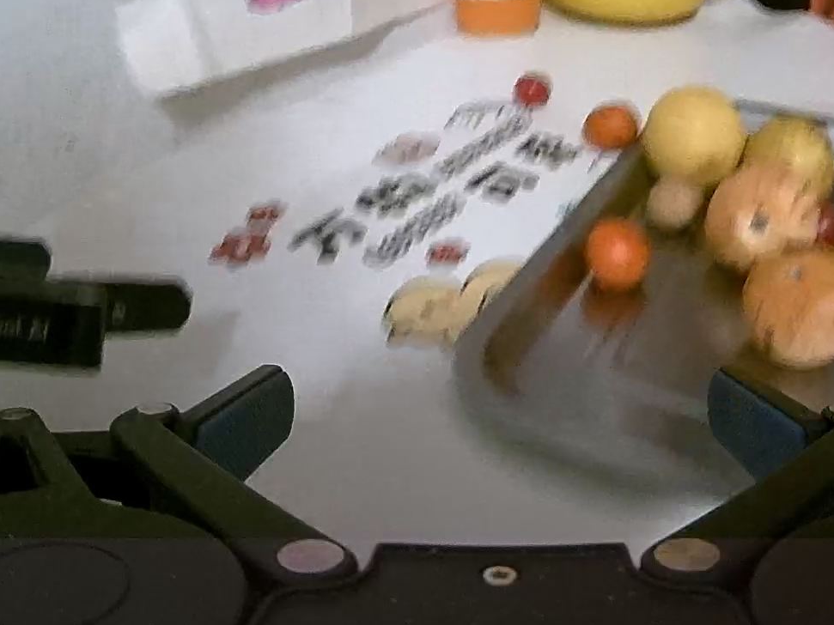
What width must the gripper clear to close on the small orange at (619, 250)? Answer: approx. 2.7 cm
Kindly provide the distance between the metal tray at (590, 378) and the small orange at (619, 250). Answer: approx. 5.8 cm
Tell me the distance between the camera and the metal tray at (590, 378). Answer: approx. 23.1 cm
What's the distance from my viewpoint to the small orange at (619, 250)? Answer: approx. 26.2 cm
